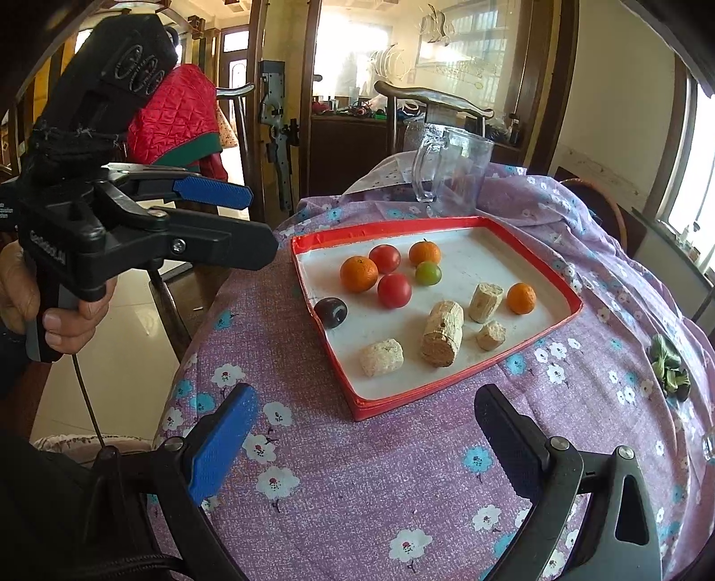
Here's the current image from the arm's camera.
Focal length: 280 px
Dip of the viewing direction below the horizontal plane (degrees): 41
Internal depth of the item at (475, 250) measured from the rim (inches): 1.1
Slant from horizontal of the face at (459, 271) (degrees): 2
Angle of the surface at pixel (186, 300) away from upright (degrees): 90
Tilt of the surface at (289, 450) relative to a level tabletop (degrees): 0
